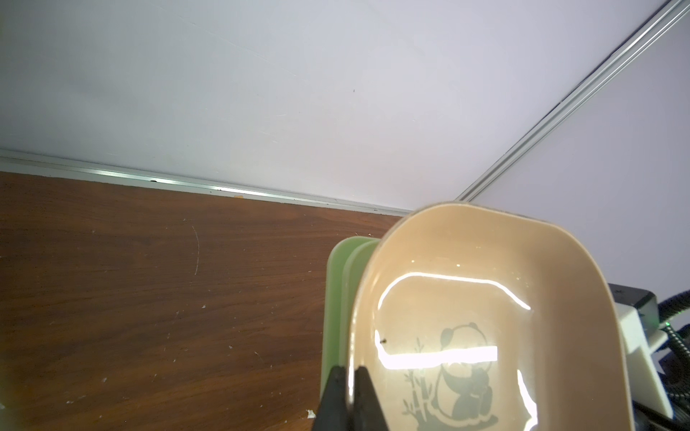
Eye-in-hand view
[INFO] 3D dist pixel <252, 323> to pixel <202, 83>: 26.9 centimeters
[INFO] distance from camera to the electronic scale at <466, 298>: 14.5 centimeters
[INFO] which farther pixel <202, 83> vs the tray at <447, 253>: pixel <202, 83>
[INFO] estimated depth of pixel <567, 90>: 53.9 centimeters
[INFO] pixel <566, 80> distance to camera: 51.1 centimeters
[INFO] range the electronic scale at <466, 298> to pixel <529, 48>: 49.0 centimeters
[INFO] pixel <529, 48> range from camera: 41.2 centimeters
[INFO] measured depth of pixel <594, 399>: 12.3 centimeters
